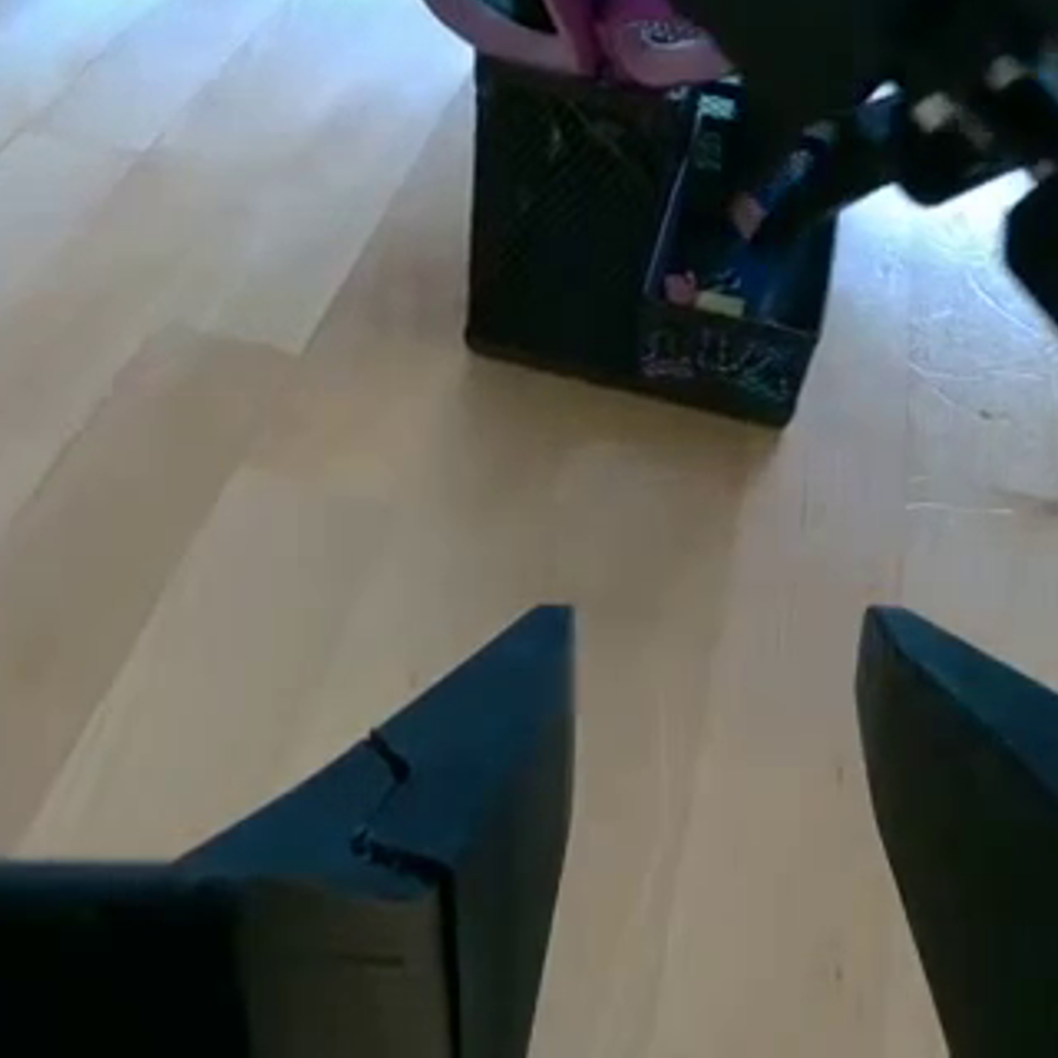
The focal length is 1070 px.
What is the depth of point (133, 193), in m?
0.374
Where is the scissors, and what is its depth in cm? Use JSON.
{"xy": [623, 38], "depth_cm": 23.5}
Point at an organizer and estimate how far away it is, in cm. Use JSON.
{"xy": [600, 193], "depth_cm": 28.7}
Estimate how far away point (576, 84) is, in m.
0.261
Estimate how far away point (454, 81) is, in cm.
44.1
